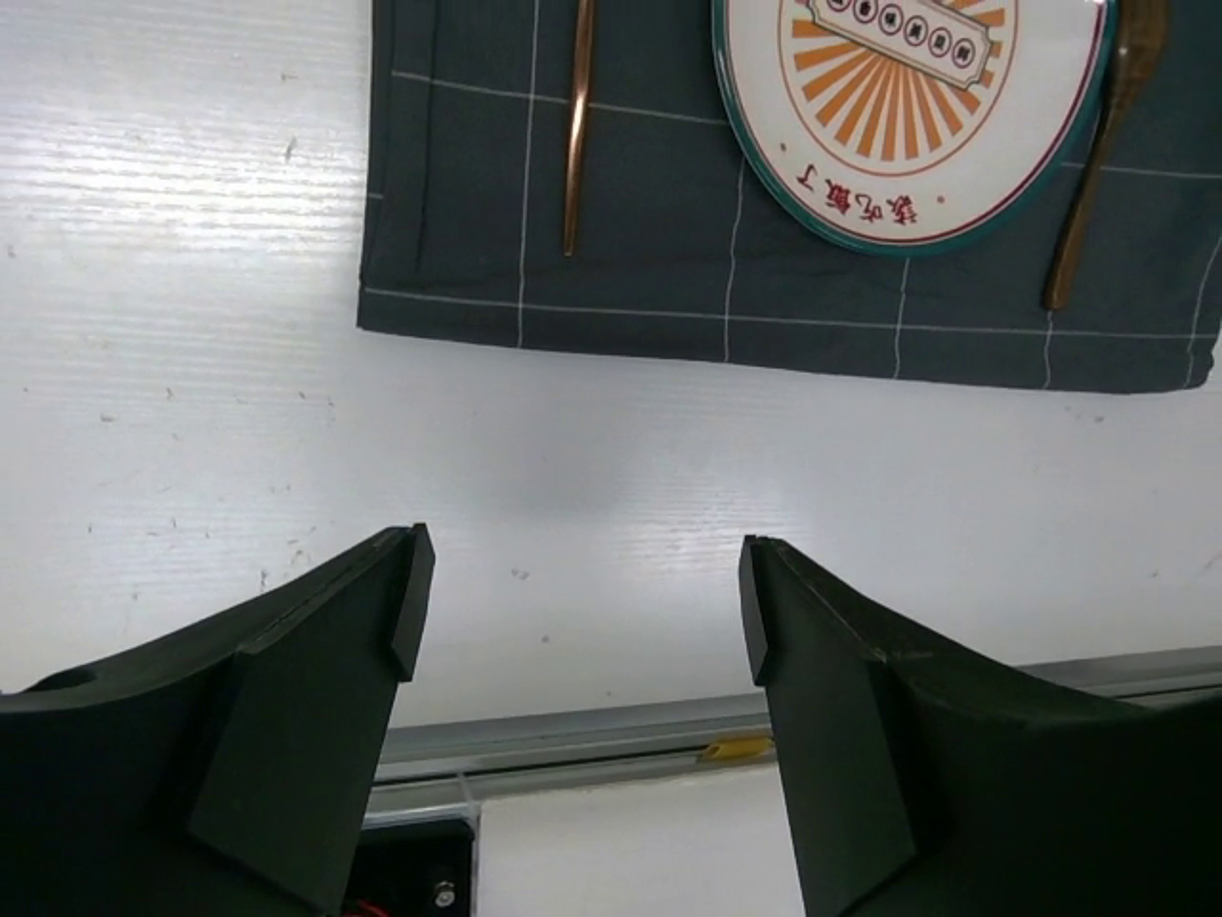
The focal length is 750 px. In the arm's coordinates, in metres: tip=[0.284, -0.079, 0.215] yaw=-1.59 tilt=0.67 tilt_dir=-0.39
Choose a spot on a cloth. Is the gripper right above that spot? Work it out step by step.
Cloth: at (690, 268)
Going straight down, the gripper lands at: (473, 387)
Error right in the image ≈ 0.101 m
Error up in the image ≈ 0.053 m
Image right, in the arm's axes = (cos(yaw), sin(yaw)) = (cos(-1.59), sin(-1.59)) = (-0.019, -1.000)
Image up, in the arm's axes = (-sin(yaw), cos(yaw)) = (1.000, -0.019)
Move = error right × image right + error up × image up = 0.101 × (-0.019, -1.000) + 0.053 × (1.000, -0.019) = (0.051, -0.102) m
Goal = tip + move = (0.284, -0.079) + (0.051, -0.102) = (0.335, -0.181) m
Distance to move = √(0.051² + (-0.102)²) = 0.114 m
Lined up (within 0.02 m)? 0.114 ≥ 0.02, so no
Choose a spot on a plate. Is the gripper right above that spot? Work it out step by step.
Plate: at (898, 123)
Going straight down, the gripper lands at: (473, 387)
Error right in the image ≈ 0.202 m
Error up in the image ≈ 0.121 m
Image right, in the arm's axes = (cos(yaw), sin(yaw)) = (cos(-1.59), sin(-1.59)) = (-0.019, -1.000)
Image up, in the arm's axes = (-sin(yaw), cos(yaw)) = (1.000, -0.019)
Move = error right × image right + error up × image up = 0.202 × (-0.019, -1.000) + 0.121 × (1.000, -0.019) = (0.117, -0.204) m
Goal = tip + move = (0.284, -0.079) + (0.117, -0.204) = (0.401, -0.283) m
Distance to move = √(0.117² + (-0.204)²) = 0.235 m
Lined up (within 0.02 m)? 0.235 ≥ 0.02, so no
